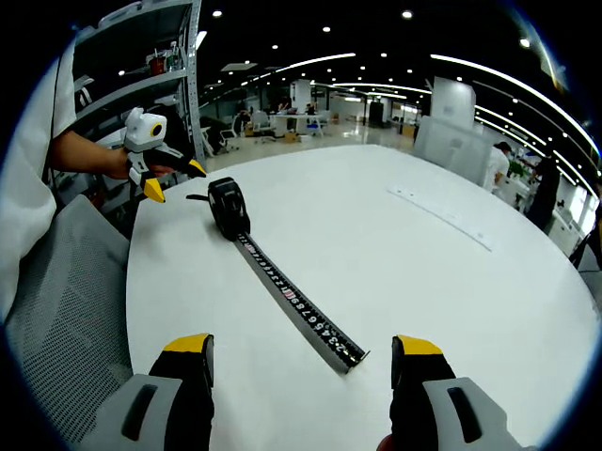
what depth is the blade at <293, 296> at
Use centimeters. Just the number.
20.8
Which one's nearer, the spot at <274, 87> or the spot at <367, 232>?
spot at <367, 232>
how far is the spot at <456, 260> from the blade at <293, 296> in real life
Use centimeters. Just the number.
27.8
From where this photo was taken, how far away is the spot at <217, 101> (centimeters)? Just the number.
406.3
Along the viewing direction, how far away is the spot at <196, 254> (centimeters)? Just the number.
27.3
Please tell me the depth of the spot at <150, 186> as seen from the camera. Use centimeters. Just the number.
22.6
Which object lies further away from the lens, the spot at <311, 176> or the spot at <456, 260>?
spot at <311, 176>
